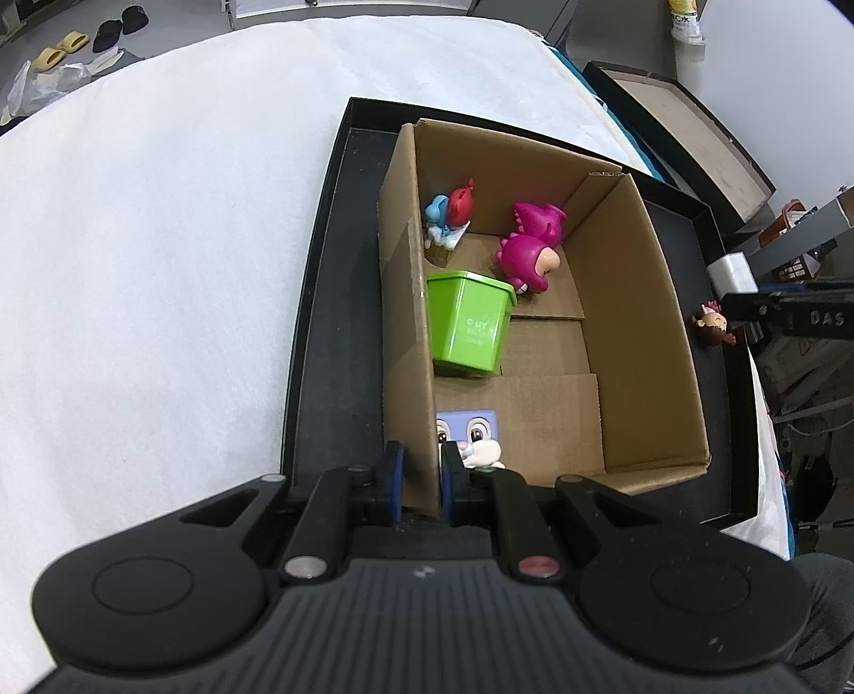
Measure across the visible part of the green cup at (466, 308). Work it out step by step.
Real size ≈ 5.3 cm
Opposite edges: (451, 369), (475, 274)
Size in pixels = √((475 - 451)² + (369 - 274)²) = 98 px
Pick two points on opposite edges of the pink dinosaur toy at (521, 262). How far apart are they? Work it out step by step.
Real size ≈ 3.4 cm
Opposite edges: (498, 251), (544, 274)
Size in pixels = √((544 - 498)² + (274 - 251)²) = 51 px
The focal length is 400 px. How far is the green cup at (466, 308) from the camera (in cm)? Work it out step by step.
Depth = focal length × real size / size in pixels = 400 × 5.3 / 98 = 21.6 cm
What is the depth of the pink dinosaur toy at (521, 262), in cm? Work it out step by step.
Depth = focal length × real size / size in pixels = 400 × 3.4 / 51 = 26.7 cm
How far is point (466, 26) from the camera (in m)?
0.413
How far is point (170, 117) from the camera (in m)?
0.266
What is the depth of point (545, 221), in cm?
24.9
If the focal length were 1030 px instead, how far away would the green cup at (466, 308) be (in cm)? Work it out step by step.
Depth = focal length × real size / size in pixels = 1030 × 5.3 / 98 = 55.7 cm
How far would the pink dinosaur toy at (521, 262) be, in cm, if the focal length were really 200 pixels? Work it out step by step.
Depth = focal length × real size / size in pixels = 200 × 3.4 / 51 = 13.3 cm
